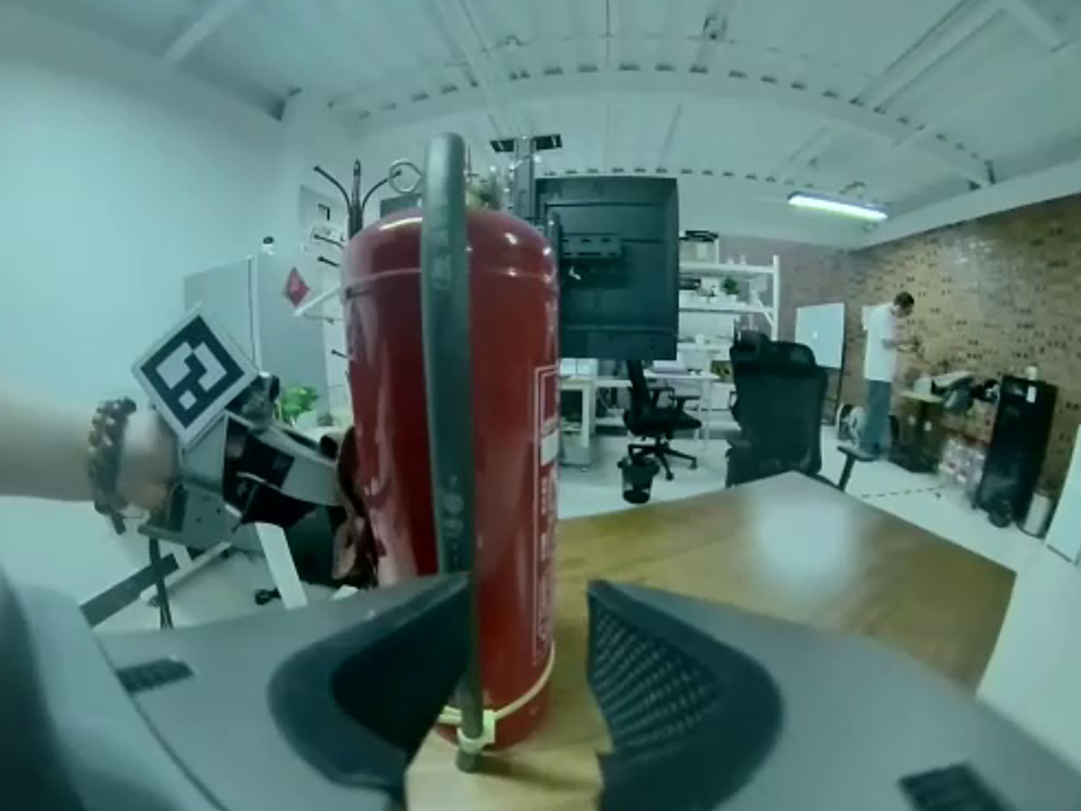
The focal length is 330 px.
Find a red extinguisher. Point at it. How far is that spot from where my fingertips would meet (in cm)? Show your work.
Where the fingertips would meet: pixel (505, 563), depth ~ 10.7 cm
Red extinguisher: pixel (447, 286), depth ~ 9.7 cm
Forward = object depth - fingertip depth = 9.7 - 10.7 = -1.0 cm
Right of the fingertips ~ -1.7 cm
Down from the fingertips ~ -9.0 cm
Distance = sqrt(forward**2 + right**2 + down**2) = sqrt((-1.0)**2 + (-1.7)**2 + (-9.0)**2) = 9.2 cm
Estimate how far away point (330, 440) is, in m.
0.24
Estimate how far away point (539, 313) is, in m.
0.16
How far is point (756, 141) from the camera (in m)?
2.10
